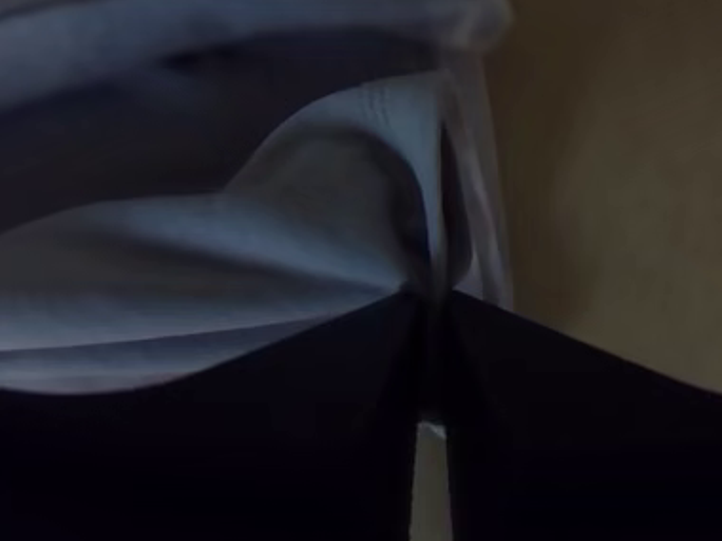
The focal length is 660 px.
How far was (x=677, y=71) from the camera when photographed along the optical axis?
17.6 cm

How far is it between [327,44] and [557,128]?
0.239ft

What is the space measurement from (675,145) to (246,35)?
0.133 m

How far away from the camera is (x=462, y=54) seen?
0.597 feet

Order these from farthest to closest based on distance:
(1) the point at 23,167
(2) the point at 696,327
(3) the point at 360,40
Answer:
(1) the point at 23,167
(2) the point at 696,327
(3) the point at 360,40

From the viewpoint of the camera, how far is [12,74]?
0.198 metres

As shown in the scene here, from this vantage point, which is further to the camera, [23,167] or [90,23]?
[23,167]

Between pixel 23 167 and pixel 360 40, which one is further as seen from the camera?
pixel 23 167

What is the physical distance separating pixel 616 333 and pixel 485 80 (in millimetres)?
90

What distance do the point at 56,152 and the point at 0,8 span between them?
0.059m

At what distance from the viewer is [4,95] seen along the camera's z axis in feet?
0.670

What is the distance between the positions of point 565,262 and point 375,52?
0.086m

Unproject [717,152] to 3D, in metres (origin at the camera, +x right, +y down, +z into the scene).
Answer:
(0.110, -0.033, 0.179)

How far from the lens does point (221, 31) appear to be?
0.565 feet

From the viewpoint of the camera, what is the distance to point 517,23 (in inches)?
7.12

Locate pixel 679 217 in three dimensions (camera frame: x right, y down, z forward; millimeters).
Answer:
(98, -14, 186)

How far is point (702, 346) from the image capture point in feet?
0.635

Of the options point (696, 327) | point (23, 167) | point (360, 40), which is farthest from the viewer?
point (23, 167)

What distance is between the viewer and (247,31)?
6.74 inches

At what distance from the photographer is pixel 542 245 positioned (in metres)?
0.195

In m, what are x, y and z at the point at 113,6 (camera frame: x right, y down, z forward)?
(-0.077, -0.076, 0.176)

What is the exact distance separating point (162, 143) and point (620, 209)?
140 mm

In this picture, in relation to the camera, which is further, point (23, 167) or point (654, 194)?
point (23, 167)
